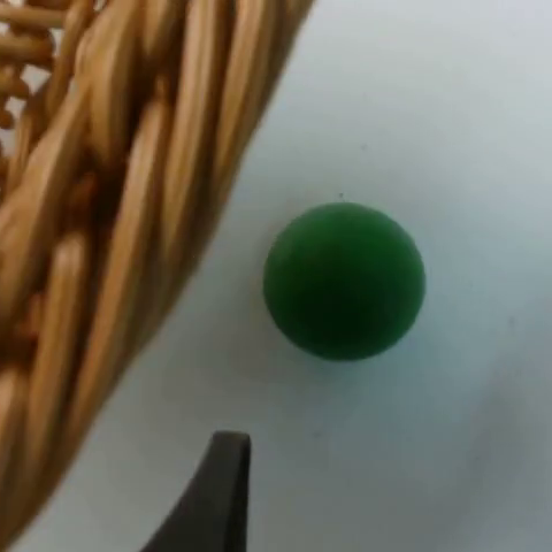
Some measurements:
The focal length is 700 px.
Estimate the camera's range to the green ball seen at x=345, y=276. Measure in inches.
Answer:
Around 7.2 inches.
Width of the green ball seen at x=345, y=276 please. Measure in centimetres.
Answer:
It's about 4.4 centimetres across.
